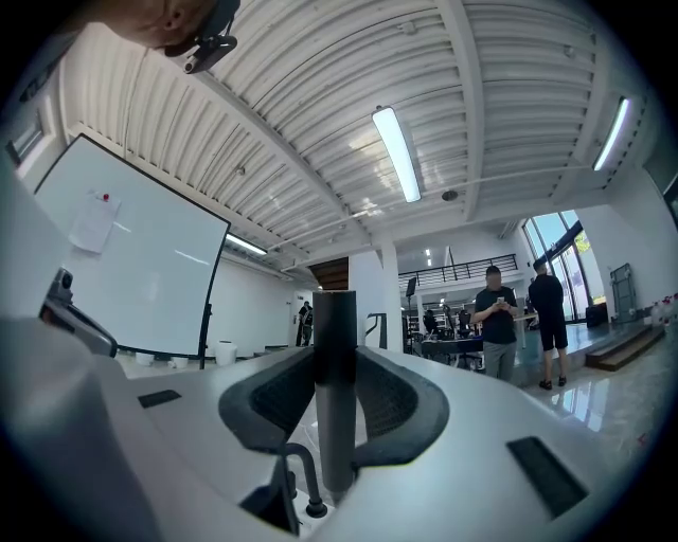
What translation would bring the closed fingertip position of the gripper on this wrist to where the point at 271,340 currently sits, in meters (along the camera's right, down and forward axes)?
(-1.986, 2.090, 4.276)

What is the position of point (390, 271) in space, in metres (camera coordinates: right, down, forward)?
(0.946, 0.044, 2.819)

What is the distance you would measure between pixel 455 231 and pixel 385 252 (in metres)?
1.383

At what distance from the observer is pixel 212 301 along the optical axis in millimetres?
3329

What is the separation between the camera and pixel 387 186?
207.3cm

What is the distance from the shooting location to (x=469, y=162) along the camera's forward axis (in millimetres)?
1402

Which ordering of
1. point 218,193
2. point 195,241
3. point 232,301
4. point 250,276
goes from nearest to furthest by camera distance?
point 195,241 → point 218,193 → point 232,301 → point 250,276

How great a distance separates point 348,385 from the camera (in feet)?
0.384

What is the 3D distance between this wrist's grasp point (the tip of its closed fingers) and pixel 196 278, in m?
1.079

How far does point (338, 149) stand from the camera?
5.232 feet

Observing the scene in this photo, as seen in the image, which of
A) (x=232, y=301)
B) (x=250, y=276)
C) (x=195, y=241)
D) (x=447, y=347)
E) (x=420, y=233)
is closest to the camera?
(x=195, y=241)

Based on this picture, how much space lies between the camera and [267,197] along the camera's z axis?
229.6 cm

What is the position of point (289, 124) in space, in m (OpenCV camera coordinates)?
(-0.501, -1.503, 1.287)

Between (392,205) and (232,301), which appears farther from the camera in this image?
(232,301)

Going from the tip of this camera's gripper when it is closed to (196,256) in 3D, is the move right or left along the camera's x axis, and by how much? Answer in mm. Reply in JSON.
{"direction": "left", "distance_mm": 860}

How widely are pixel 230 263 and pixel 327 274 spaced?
8.982 feet

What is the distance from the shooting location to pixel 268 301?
457.7 centimetres

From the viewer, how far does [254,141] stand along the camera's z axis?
142.2 centimetres

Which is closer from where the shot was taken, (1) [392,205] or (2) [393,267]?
(1) [392,205]

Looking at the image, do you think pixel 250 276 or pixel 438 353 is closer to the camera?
pixel 438 353

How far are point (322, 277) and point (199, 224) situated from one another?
386.7 centimetres

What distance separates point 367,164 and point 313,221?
1.469 metres

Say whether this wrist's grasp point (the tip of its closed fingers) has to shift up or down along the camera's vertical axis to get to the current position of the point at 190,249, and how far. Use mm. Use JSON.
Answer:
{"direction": "up", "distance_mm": 174}

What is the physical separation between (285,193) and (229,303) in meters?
3.225

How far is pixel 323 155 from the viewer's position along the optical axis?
1.662 metres

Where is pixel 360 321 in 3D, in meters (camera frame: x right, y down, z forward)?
(0.489, 1.132, 3.356)

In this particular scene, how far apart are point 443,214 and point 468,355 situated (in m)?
2.602
